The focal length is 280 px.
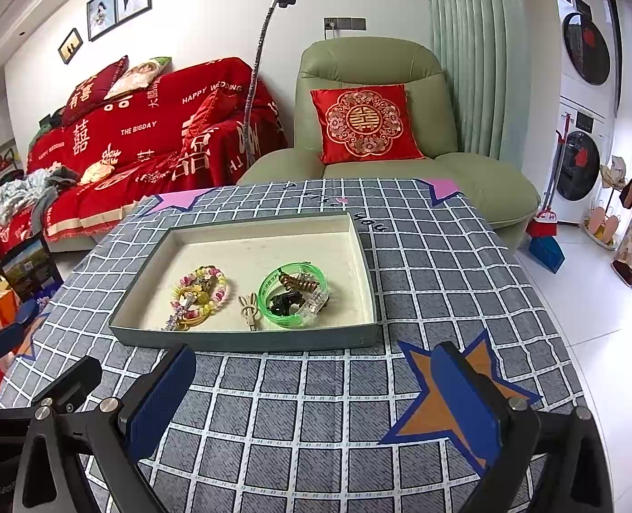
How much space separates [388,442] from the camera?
174mm

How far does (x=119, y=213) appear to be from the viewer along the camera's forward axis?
1044 millimetres

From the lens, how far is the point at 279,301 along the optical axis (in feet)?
0.906

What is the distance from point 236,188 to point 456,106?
1184mm

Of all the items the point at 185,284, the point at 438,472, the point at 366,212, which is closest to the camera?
the point at 438,472

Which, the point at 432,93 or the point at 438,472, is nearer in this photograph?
the point at 438,472

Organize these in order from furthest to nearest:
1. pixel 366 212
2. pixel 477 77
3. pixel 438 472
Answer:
pixel 477 77
pixel 366 212
pixel 438 472

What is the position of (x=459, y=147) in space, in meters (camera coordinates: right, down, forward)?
(0.709, -0.547, 1.179)

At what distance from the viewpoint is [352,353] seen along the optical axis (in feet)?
0.811

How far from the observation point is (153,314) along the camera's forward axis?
0.295 meters

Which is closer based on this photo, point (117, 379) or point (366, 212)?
point (117, 379)

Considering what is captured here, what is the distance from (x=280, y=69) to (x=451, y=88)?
99.6 centimetres

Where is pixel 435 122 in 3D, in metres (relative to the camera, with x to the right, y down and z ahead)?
(0.538, -0.610, 1.071)

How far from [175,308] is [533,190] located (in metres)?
0.971

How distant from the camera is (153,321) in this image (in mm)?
286

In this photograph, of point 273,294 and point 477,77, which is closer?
point 273,294

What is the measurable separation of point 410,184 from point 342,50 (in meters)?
0.970

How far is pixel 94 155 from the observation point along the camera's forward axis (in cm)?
141.1

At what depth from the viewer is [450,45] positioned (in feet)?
3.310

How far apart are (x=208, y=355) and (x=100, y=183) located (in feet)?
5.005

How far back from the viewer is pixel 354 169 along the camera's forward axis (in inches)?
37.22

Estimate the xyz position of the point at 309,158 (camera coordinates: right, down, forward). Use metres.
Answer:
(-0.023, -0.359, 0.975)

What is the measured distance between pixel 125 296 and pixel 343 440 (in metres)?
0.288
